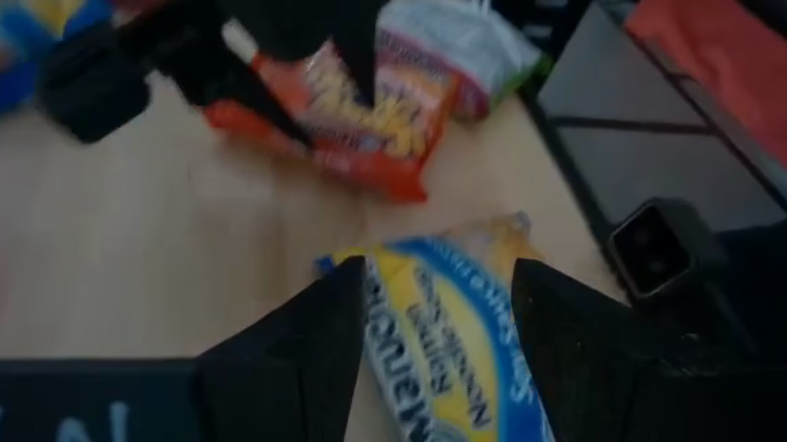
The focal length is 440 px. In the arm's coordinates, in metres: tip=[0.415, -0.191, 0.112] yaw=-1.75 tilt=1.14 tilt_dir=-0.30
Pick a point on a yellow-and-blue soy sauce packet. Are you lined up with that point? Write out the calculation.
Yellow-and-blue soy sauce packet: pixel (446, 359)
Spot straight below the gripper: (379, 401)
Offset right in the image ≈ 0.026 m
Offset up in the image ≈ 0.017 m
Image right, in the arm's axes = (cos(yaw), sin(yaw)) = (cos(-1.75), sin(-1.75)) = (-0.178, -0.984)
Image up, in the arm's axes = (-sin(yaw), cos(yaw)) = (0.984, -0.178)
Move = offset right · image right + offset up · image up = 0.026 · (-0.178, -0.984) + 0.017 · (0.984, -0.178) = (0.012, -0.029) m
New position = tip + move = (0.415, -0.191) + (0.012, -0.029) = (0.427, -0.220) m
Length of the move = √(0.012² + (-0.029)²) = 0.031 m
Lined up (within 0.02 m)? 0.031 ≥ 0.02, so no
